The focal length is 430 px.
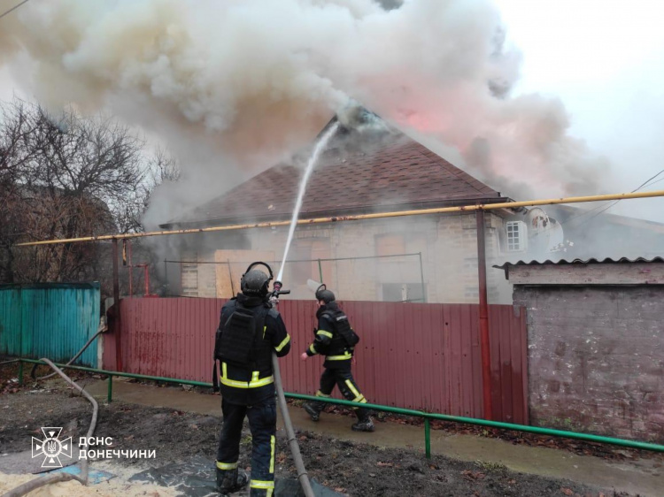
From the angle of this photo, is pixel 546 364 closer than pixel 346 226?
Yes

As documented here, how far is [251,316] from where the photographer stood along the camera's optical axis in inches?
133

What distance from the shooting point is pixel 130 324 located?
7.55 m

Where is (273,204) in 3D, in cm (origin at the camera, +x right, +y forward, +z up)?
(-143, 1056, 107)

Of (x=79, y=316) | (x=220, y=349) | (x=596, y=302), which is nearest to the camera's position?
(x=220, y=349)

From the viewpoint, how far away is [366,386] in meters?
5.58

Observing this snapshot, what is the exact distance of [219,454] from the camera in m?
3.42

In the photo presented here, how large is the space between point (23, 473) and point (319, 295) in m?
3.13

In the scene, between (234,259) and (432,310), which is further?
(234,259)

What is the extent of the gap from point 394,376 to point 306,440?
1.45 m

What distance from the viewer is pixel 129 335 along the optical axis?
7.56 metres

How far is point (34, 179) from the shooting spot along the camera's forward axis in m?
10.0

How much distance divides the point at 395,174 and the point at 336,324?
582 centimetres

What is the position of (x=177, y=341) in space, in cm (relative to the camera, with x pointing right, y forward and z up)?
(-252, 707, -152)

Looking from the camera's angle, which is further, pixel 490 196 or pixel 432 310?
pixel 490 196

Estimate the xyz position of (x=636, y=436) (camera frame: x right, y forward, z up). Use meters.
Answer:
(2.90, 4.14, -1.79)

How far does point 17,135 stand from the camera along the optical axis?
9.56 meters

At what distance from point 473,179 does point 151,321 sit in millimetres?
6577

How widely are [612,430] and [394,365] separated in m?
2.31

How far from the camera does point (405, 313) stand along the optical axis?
17.7ft

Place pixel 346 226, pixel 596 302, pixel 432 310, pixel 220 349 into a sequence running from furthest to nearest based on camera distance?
pixel 346 226, pixel 432 310, pixel 596 302, pixel 220 349

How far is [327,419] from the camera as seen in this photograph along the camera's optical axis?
17.2 feet

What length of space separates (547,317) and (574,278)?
0.50 meters
